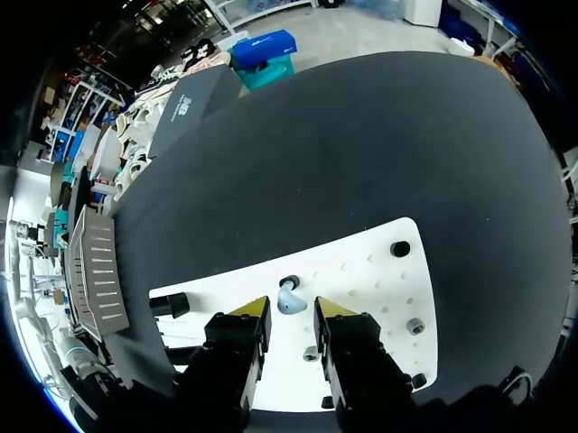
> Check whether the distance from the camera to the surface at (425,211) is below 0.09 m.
No
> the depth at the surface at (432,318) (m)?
About 0.103 m
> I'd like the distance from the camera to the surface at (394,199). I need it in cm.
About 12.9 cm
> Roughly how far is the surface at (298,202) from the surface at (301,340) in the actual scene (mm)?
About 110 mm
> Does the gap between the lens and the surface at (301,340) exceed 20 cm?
No
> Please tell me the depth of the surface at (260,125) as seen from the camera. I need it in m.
About 0.169 m
